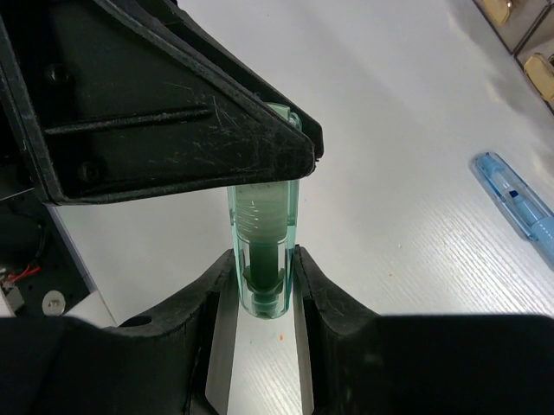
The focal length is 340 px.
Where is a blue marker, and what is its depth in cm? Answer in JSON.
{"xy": [531, 216], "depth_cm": 27.8}
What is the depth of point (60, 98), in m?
0.101
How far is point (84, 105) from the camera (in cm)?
10.4
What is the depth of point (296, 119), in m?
0.121
